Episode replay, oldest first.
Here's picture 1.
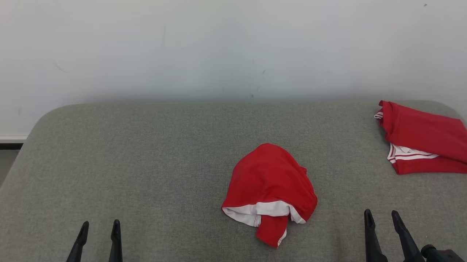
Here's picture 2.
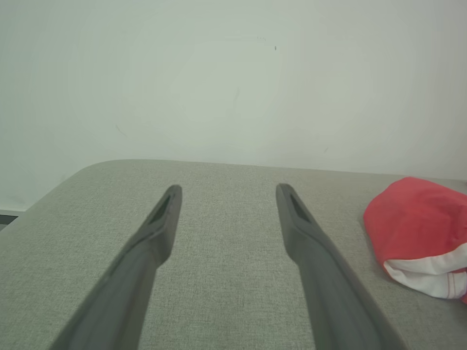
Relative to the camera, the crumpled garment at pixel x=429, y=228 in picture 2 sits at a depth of 10 inches.
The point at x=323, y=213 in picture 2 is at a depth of 14 inches.
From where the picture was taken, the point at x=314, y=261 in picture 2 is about 3 inches away.
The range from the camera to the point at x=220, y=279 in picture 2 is 9 inches.
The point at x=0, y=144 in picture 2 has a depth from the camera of 25 inches.
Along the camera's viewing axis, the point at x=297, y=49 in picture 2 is 23 inches out.
